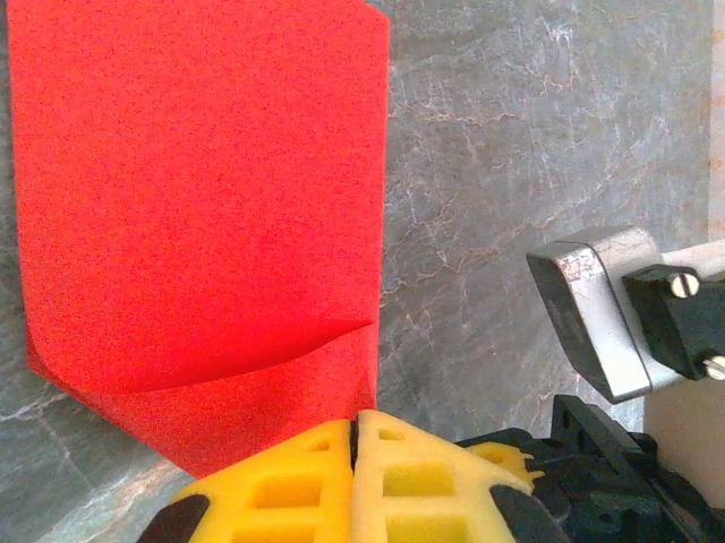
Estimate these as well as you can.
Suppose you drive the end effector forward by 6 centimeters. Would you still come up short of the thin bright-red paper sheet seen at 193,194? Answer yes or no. no
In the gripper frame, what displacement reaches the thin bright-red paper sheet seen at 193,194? left: 4.0 centimeters; up: 4.3 centimeters; forward: 3.2 centimeters
